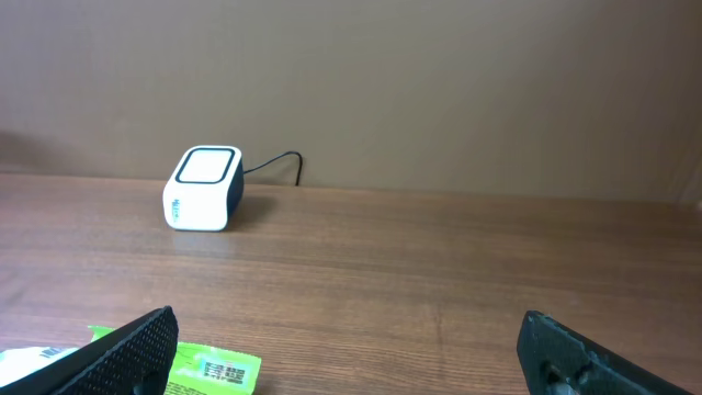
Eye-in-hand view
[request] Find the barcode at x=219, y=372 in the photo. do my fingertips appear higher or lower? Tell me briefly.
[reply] The fingertips are higher in the photo.
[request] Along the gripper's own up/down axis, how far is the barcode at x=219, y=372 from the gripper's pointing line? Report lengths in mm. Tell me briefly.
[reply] 160 millimeters down relative to the gripper axis.
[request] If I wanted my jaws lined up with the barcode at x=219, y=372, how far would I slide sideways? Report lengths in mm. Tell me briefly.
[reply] Close to 97 millimeters left.
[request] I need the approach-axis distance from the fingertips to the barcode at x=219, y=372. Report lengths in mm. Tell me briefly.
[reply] About 115 millimeters.
